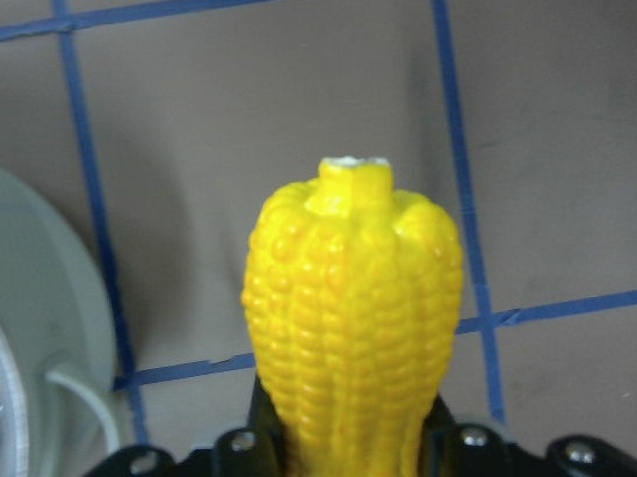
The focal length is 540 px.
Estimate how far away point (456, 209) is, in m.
0.360
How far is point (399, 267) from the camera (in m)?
0.112
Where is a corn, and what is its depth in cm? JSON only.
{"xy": [353, 279], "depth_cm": 11.0}
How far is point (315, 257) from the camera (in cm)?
11.3
